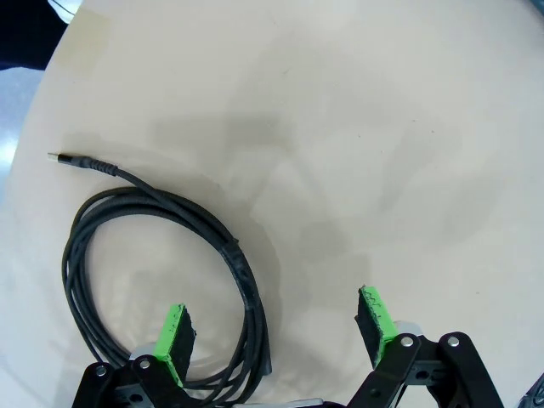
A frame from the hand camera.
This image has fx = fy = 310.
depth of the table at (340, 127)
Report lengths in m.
Approx. 0.170 m

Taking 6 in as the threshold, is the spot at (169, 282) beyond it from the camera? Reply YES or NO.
YES

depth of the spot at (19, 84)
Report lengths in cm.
Approx. 91.8 cm

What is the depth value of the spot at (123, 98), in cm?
Approx. 16.5 cm

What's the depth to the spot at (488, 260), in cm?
Approx. 19.0 cm

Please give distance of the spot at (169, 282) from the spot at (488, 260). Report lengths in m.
Approx. 0.232 m

